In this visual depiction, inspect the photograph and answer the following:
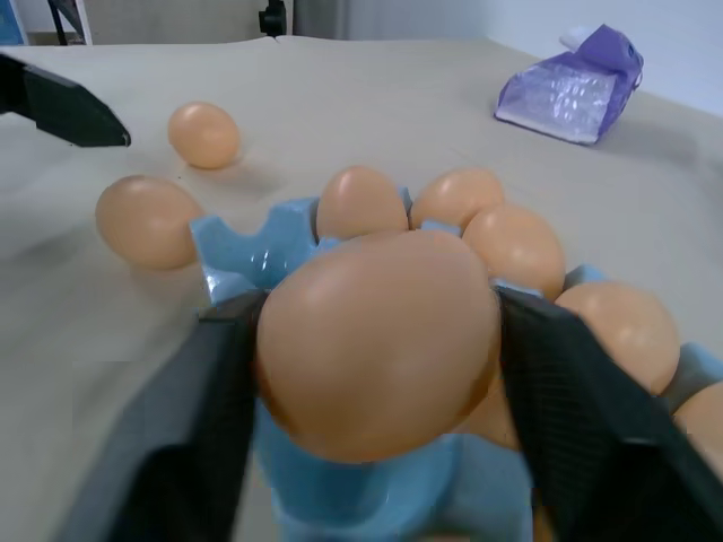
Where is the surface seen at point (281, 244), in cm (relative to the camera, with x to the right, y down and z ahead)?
(-3.1, -1.1, 19.2)

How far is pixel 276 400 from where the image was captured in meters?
0.080

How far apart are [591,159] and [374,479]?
355mm

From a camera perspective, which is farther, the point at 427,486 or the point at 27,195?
the point at 27,195

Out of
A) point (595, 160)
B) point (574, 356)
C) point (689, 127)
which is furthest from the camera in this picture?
point (689, 127)

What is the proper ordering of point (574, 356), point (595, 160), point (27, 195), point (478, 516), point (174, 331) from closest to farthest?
1. point (574, 356)
2. point (478, 516)
3. point (174, 331)
4. point (27, 195)
5. point (595, 160)

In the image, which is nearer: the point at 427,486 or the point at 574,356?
the point at 574,356

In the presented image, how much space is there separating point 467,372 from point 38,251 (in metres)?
0.210

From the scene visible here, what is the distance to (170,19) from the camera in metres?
0.837

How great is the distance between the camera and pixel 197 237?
176 millimetres

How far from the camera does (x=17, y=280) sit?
0.188m

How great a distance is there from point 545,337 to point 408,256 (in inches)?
1.12

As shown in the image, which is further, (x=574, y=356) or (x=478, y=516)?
(x=478, y=516)

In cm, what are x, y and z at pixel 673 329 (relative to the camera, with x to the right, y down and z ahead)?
(10.0, 1.9, 13.7)

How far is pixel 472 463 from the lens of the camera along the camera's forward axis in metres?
0.099

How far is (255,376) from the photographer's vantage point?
3.31 inches

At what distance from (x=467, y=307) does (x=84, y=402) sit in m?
0.132

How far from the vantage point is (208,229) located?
179 millimetres

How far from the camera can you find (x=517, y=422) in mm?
86

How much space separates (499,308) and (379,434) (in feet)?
0.122

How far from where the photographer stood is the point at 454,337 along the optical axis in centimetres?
8.0

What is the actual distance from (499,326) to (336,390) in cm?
3.8

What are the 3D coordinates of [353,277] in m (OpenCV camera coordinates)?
(0.000, 0.001, 0.082)
